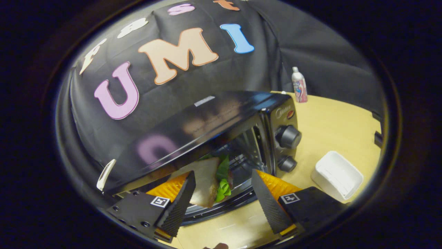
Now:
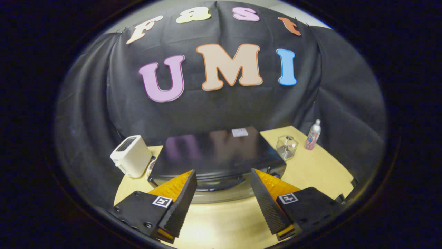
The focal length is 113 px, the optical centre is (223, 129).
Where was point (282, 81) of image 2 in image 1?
[239, 50]
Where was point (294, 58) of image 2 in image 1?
[241, 28]
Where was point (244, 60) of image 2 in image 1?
[189, 43]
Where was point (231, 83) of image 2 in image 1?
[185, 68]
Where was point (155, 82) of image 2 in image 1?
[111, 99]
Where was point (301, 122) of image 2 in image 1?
[280, 85]
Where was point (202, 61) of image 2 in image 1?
[147, 59]
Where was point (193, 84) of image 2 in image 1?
[146, 84]
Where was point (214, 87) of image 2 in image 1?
[168, 78]
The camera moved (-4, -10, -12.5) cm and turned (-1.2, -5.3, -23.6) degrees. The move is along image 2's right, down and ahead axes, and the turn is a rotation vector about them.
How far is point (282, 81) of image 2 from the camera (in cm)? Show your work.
Same point in image 1: (239, 50)
Lens distortion: too large to triangulate
Depth by eye: about 61.2 cm
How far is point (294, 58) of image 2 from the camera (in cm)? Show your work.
Same point in image 1: (241, 28)
Lens distortion: too large to triangulate
Depth by eye: about 51.3 cm
